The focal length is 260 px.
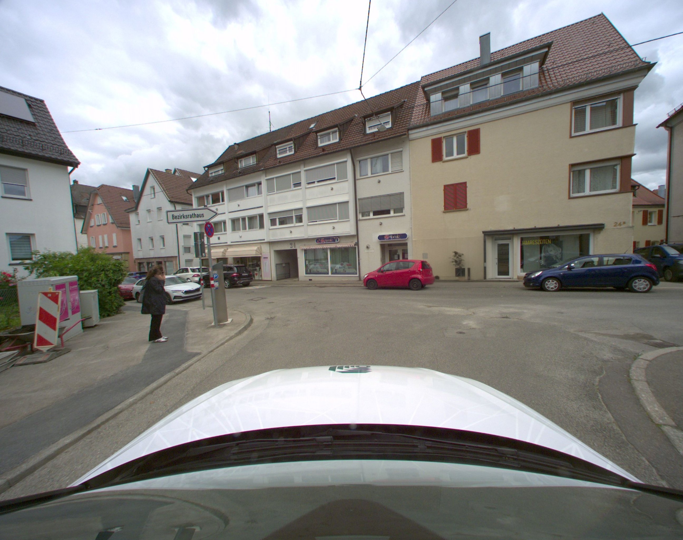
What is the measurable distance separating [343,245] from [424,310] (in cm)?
1116

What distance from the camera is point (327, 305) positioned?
1007 cm

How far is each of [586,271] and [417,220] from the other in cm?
852

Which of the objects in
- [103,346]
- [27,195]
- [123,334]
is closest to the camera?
[103,346]

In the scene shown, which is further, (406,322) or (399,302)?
(399,302)

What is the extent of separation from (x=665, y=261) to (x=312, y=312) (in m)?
16.5

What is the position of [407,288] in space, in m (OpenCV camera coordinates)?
(3.33, 1.09, 13.83)

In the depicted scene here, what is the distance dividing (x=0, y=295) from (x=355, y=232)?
1600cm

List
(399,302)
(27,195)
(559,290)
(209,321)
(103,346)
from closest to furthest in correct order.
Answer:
(103,346) < (209,321) < (399,302) < (559,290) < (27,195)

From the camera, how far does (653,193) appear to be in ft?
81.8

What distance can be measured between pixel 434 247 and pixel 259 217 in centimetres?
1482

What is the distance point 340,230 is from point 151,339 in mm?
14087

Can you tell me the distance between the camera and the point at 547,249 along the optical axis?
13536 mm

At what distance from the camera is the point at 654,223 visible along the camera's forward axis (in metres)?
24.2

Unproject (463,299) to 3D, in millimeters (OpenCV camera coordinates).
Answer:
(4406, 1149, 9612)

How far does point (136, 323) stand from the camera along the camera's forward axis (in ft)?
27.7

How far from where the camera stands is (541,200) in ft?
43.3

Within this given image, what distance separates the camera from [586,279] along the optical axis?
989 cm

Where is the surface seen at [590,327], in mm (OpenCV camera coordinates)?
(5657, 1342, 5913)

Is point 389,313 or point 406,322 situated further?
point 389,313

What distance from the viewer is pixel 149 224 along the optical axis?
1203 inches

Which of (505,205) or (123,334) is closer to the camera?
(123,334)

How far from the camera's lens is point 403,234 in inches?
649
